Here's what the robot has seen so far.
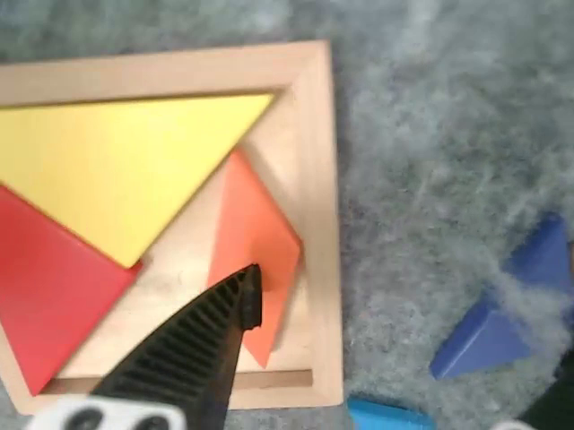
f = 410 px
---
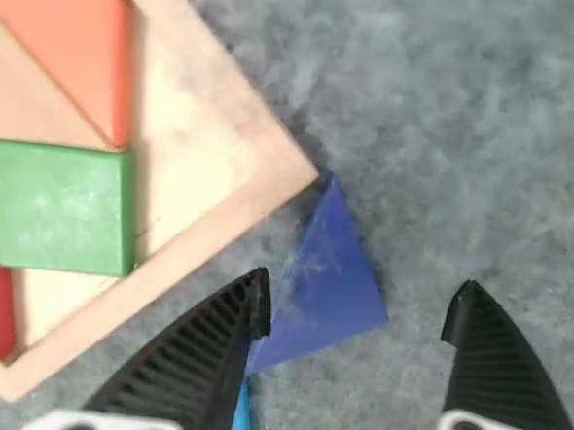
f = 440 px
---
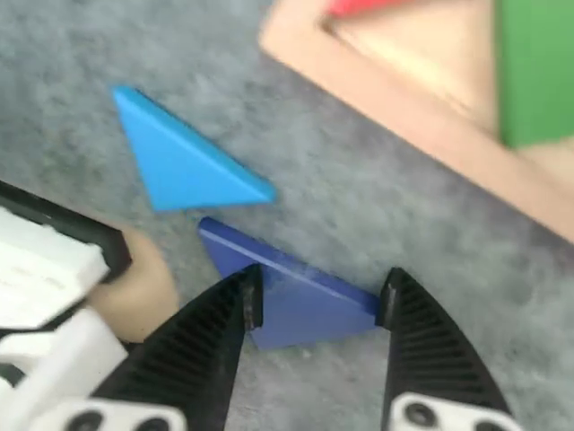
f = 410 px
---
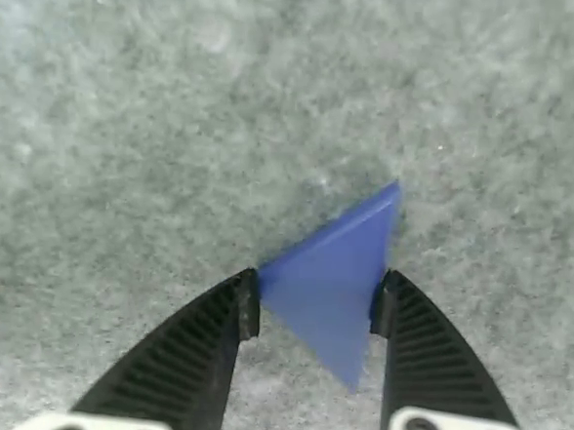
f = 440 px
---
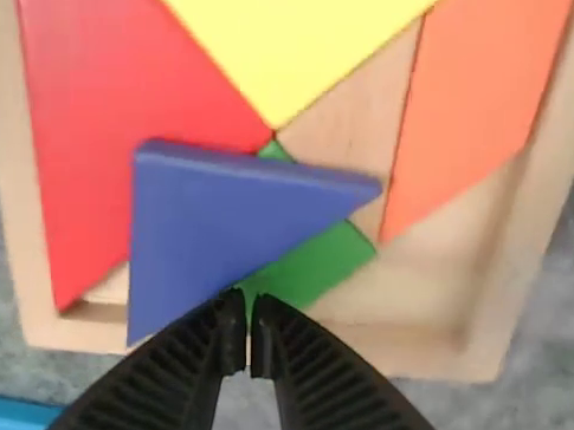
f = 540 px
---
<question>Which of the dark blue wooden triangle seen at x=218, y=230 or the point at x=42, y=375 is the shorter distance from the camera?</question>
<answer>The dark blue wooden triangle seen at x=218, y=230.</answer>
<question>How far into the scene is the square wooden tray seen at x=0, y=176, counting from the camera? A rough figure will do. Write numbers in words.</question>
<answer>Twelve centimetres.</answer>
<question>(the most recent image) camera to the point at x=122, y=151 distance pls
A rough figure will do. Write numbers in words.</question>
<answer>Twelve centimetres.</answer>
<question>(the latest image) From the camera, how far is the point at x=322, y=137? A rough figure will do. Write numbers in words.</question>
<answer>Twelve centimetres.</answer>
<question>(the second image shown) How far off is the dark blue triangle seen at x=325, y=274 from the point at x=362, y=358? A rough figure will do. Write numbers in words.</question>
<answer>Four centimetres.</answer>
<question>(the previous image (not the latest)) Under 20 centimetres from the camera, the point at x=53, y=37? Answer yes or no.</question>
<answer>Yes.</answer>
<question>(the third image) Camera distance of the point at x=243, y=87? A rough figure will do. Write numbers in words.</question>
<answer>Ten centimetres.</answer>
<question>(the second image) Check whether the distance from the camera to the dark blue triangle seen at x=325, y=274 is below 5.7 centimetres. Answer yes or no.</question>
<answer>No.</answer>
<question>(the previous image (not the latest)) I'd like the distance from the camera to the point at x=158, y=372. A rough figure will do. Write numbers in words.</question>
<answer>Nine centimetres.</answer>
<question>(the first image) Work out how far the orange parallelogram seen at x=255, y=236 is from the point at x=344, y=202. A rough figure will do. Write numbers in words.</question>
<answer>Three centimetres.</answer>
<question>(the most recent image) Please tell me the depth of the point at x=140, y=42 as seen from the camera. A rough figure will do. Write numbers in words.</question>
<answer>Ten centimetres.</answer>
